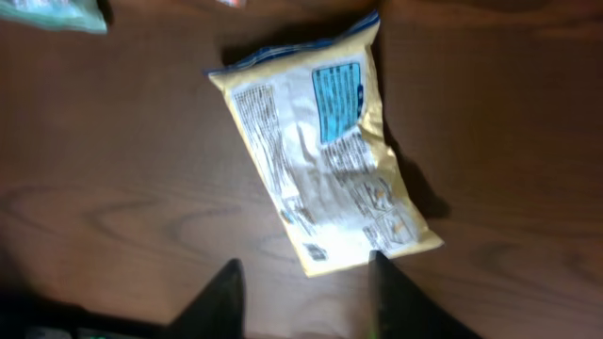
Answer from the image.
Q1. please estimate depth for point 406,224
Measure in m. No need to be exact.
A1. 0.25 metres

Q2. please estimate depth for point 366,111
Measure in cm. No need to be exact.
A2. 23 centimetres

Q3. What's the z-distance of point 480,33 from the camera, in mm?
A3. 224 millimetres

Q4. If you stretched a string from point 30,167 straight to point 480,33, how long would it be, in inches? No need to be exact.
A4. 18 inches

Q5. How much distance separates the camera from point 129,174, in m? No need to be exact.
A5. 0.32 metres

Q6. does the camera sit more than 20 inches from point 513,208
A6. no

